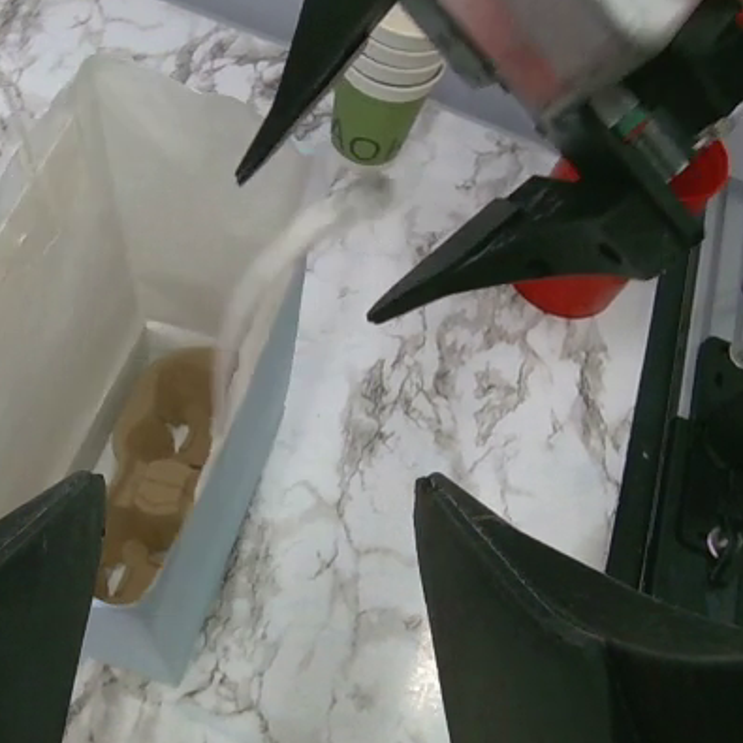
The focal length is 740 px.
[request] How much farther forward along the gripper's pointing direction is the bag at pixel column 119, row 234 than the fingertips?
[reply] 26cm
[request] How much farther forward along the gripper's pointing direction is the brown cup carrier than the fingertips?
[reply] 18cm
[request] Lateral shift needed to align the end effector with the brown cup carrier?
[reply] 8cm to the left
